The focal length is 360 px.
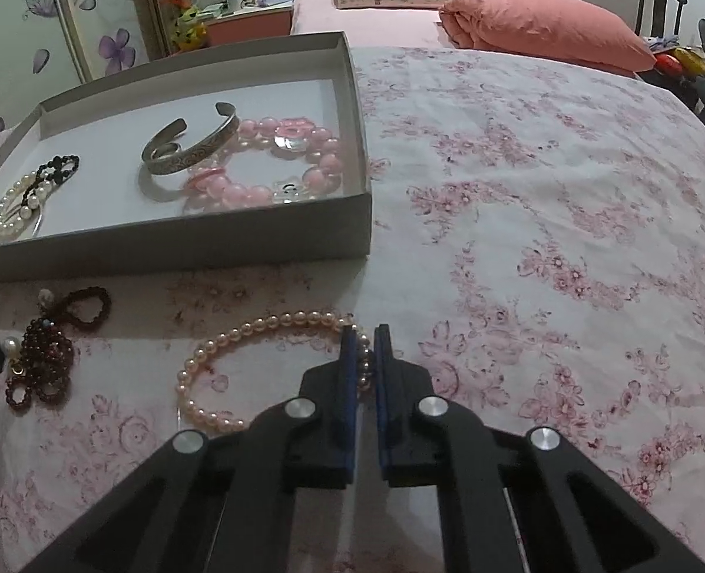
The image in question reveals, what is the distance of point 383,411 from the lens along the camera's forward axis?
0.08 meters

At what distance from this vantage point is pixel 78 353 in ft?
0.42

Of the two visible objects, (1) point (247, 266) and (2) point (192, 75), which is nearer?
(1) point (247, 266)

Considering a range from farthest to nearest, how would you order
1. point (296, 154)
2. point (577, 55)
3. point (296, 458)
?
point (577, 55), point (296, 154), point (296, 458)

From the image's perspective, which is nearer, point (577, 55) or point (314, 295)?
point (314, 295)

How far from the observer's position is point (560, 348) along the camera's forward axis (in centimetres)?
12.5

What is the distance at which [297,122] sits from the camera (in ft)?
0.64

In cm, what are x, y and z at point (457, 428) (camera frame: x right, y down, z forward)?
(2.3, 3.2, 7.4)

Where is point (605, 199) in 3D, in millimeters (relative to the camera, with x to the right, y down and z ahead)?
(150, -48, 171)

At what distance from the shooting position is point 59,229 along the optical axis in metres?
0.17

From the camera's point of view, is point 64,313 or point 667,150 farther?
point 667,150

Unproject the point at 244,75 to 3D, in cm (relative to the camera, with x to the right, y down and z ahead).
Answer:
(-9.0, -17.0, 25.1)

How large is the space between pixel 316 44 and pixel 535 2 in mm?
1056

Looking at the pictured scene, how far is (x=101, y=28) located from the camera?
1.03 m

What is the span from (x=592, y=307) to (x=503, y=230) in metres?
0.06

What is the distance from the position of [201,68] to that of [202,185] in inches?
6.22

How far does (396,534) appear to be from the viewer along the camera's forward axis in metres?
0.09

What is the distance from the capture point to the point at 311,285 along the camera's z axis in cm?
14.7

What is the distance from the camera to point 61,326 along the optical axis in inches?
5.32

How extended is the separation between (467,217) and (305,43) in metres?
0.20

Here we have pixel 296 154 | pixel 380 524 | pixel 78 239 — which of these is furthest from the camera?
pixel 296 154

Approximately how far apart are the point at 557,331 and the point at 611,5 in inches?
114.50

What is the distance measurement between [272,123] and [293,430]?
0.18 m
